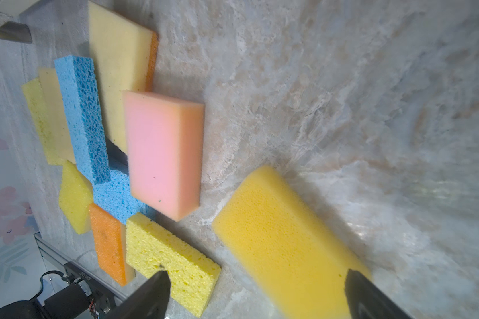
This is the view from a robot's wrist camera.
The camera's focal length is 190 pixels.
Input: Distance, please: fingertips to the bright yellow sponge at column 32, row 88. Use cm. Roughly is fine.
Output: It measures 42 centimetres.
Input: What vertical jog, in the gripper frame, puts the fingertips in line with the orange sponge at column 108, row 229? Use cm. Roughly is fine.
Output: The gripper's vertical error to the orange sponge at column 108, row 229, expressed in its own frame, is 10 centimetres down.
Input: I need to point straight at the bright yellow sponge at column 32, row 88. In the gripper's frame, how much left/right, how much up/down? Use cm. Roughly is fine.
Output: Shift 33 centimetres to the left and 6 centimetres up.
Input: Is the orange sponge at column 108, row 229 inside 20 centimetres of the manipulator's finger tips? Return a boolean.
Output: false
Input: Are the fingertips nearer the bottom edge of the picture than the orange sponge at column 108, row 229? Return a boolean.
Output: True.
